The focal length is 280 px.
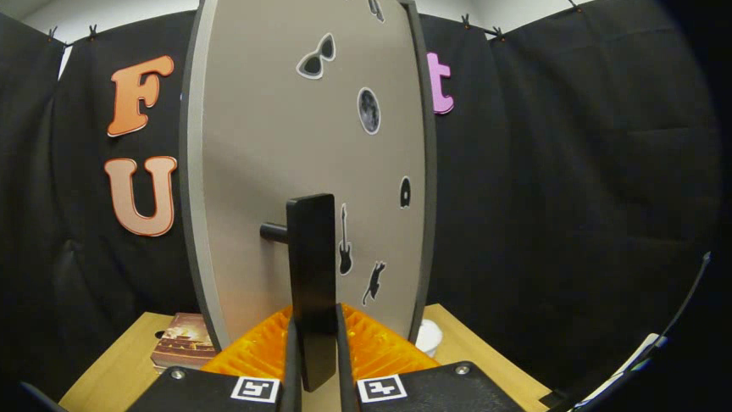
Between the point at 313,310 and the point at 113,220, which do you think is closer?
the point at 313,310

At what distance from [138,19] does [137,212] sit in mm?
789

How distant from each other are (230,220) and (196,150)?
1.55 inches

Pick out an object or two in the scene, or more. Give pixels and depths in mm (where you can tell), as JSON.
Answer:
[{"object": "grey door", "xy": [298, 151], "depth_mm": 146}, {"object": "books", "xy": [184, 339]}]

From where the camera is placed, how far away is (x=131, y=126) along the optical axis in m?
0.532

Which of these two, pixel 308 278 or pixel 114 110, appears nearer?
pixel 308 278

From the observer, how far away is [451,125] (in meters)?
0.894

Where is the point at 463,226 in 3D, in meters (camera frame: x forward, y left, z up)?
(0.975, -0.368, -0.093)

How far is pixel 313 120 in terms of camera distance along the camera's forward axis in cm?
15.4

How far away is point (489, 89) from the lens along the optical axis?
2.902 ft

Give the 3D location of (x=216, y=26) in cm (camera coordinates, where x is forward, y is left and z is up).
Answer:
(8.9, 6.8, 9.9)

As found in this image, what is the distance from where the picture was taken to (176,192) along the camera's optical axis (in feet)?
1.977

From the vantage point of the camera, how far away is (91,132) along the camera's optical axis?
482 millimetres

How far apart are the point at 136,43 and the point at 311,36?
0.898m

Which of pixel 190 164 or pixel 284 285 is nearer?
pixel 190 164

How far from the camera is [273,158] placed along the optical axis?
0.431 ft

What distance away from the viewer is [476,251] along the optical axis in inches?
39.38

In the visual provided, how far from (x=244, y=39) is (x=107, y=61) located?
95.1 centimetres
